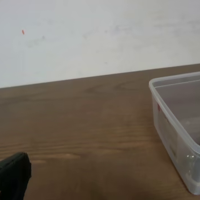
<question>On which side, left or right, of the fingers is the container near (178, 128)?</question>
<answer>Right</answer>
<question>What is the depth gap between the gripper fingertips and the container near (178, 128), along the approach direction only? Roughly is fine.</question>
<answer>4 inches</answer>
